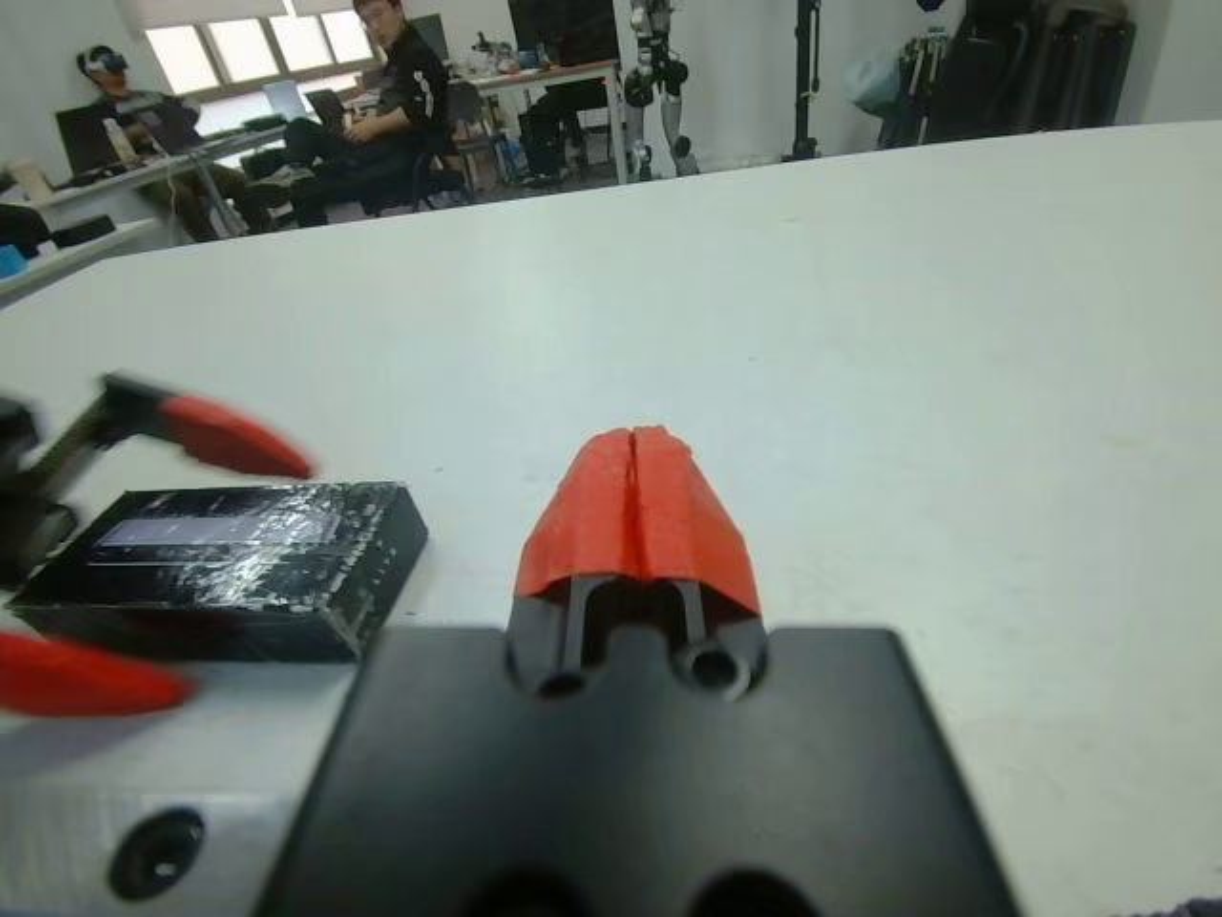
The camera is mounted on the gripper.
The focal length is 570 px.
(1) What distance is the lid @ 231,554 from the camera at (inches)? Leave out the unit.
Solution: 6.5
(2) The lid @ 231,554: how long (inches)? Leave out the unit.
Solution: 4.4
